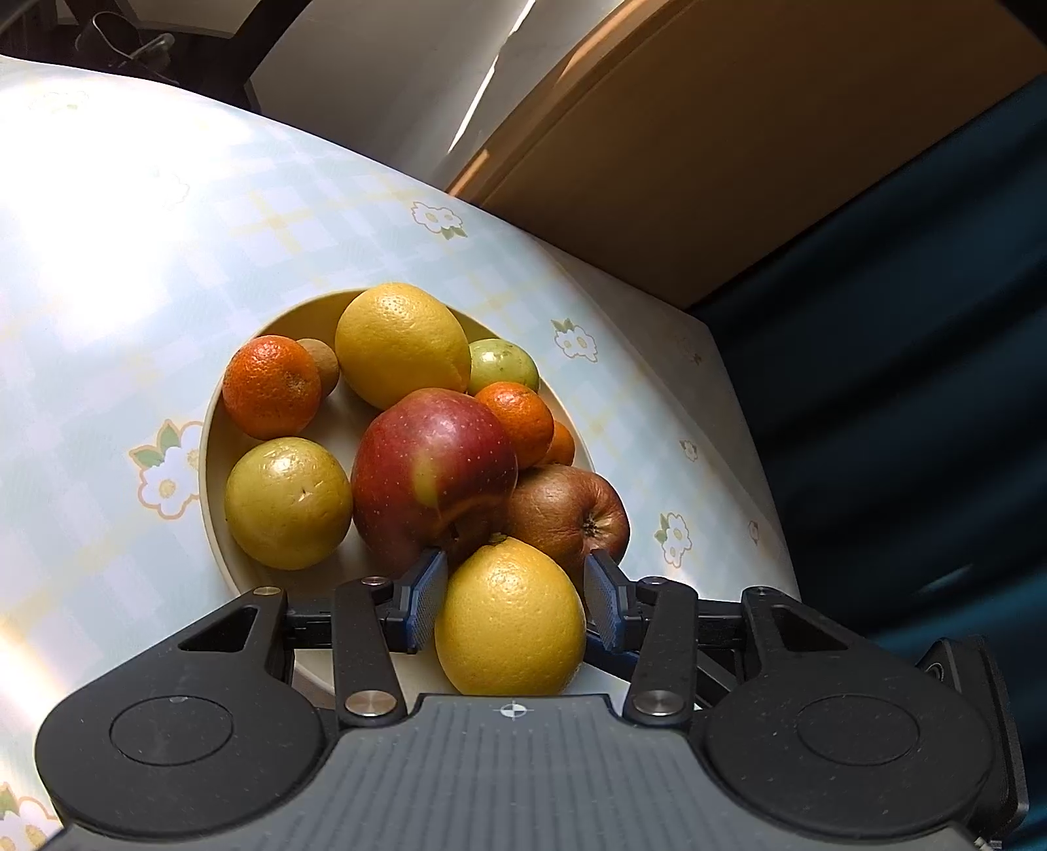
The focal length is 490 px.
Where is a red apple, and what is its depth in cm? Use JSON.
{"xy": [432, 472], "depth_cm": 15.3}
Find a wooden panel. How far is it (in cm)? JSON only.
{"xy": [720, 131], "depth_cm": 33.7}
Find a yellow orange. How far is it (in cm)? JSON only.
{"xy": [511, 616], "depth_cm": 14.8}
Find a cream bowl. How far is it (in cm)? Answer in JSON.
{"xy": [216, 419], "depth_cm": 15.1}
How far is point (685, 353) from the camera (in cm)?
49.9
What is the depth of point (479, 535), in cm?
17.2
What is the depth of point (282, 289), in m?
0.219
